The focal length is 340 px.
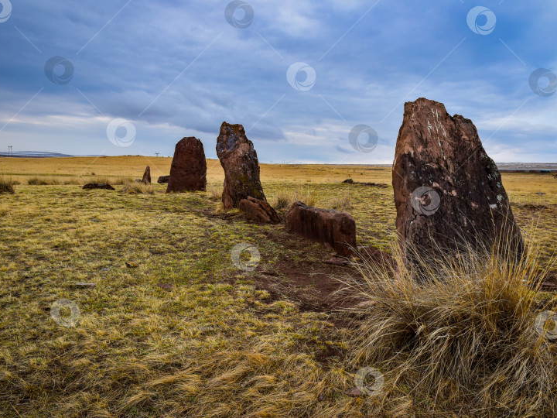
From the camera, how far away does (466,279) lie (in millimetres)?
3298

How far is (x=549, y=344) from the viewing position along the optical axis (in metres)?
2.83

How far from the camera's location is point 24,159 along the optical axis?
242ft

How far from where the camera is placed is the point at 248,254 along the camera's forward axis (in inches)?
252

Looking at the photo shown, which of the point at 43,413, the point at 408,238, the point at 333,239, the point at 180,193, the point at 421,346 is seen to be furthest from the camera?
the point at 180,193

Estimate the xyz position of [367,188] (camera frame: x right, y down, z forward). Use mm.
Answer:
(4841, -1115, 18290)

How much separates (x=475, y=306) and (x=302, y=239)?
15.6ft

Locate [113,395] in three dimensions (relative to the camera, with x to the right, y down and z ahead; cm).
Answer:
(-124, 140, 257)

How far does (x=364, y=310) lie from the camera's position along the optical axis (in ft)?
11.5

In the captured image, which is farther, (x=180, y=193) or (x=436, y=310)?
(x=180, y=193)

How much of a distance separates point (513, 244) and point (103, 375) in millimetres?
5546

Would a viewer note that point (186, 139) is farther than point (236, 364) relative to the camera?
Yes

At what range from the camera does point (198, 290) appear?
4596 mm

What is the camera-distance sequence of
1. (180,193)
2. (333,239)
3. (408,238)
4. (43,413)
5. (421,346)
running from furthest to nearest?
(180,193) > (333,239) > (408,238) > (421,346) > (43,413)

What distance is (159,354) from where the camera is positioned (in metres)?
3.05

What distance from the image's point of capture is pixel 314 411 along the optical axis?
7.86 feet

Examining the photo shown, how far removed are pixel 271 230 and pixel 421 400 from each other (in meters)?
6.07

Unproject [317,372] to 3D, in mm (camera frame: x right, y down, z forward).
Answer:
(325, 1357, 2791)

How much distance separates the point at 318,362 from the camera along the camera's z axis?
2.96 meters

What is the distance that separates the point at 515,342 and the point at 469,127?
4277 millimetres

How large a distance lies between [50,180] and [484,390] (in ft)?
73.2

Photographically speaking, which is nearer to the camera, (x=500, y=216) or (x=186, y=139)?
(x=500, y=216)

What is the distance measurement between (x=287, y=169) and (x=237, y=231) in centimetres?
6262
